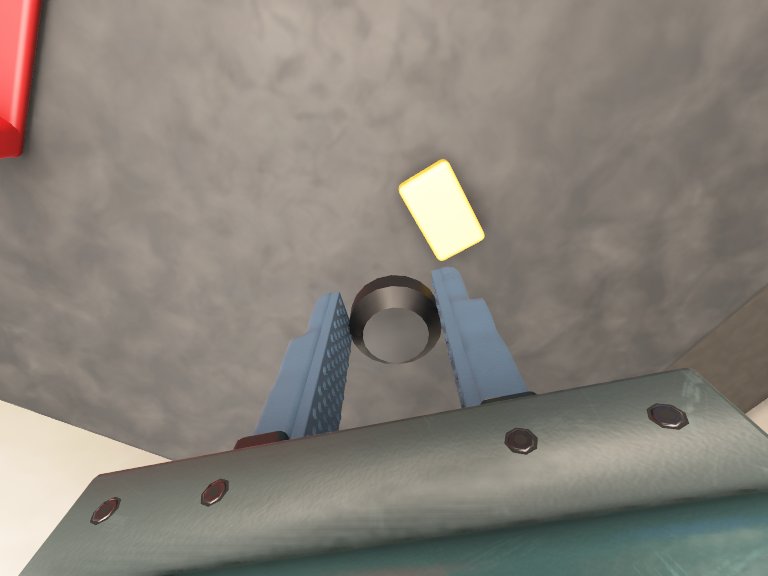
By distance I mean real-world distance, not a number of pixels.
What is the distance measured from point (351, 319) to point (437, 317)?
3.4cm

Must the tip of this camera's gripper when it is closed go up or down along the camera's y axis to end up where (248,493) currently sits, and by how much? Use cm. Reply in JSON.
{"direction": "down", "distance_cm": 2.8}

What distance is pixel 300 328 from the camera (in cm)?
37.1

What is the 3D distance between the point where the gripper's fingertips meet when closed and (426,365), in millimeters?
255

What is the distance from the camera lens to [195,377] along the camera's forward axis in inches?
15.80

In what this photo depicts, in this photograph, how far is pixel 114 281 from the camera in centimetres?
34.8

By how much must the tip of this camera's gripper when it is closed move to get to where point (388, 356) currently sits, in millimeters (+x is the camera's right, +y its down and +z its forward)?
(-1, 22, -4)

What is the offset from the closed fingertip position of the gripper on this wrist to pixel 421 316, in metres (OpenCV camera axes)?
(0.012, 0.005, -0.012)

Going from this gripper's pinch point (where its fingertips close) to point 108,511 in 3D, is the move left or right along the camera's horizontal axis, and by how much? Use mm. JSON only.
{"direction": "left", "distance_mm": 50}

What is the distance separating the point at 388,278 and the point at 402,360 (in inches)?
1.34

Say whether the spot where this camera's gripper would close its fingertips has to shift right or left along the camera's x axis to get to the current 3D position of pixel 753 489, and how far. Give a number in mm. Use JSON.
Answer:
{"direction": "right", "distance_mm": 41}

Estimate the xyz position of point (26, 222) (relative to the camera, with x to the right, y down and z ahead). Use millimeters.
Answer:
(-314, -58, 322)

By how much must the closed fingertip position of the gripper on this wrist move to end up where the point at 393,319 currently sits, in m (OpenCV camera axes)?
(0.001, 0.007, -0.012)

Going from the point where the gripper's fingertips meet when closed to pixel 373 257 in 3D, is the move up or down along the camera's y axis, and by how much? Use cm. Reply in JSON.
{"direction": "up", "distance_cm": 3.3}

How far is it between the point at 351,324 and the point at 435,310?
3.4 centimetres

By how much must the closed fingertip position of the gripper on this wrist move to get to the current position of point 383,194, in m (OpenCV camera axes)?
(-0.003, -0.084, 0.157)

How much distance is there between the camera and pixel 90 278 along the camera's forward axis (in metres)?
0.347

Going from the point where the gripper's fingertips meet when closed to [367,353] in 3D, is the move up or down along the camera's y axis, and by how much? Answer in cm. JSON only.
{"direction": "down", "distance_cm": 2.1}

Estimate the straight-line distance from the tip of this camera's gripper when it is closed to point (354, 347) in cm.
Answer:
23.8

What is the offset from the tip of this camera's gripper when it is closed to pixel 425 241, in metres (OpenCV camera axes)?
(0.034, -0.047, 0.176)
